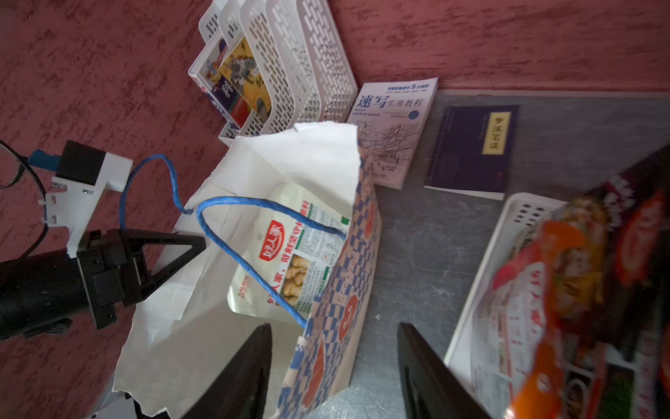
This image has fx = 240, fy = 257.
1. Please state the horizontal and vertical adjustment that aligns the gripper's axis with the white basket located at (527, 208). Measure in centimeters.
27.3 cm to the right / 6.3 cm down
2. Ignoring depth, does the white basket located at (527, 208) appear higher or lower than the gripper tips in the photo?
higher
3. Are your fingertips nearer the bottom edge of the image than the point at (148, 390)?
no
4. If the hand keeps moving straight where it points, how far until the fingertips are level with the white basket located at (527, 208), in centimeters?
23.3 cm
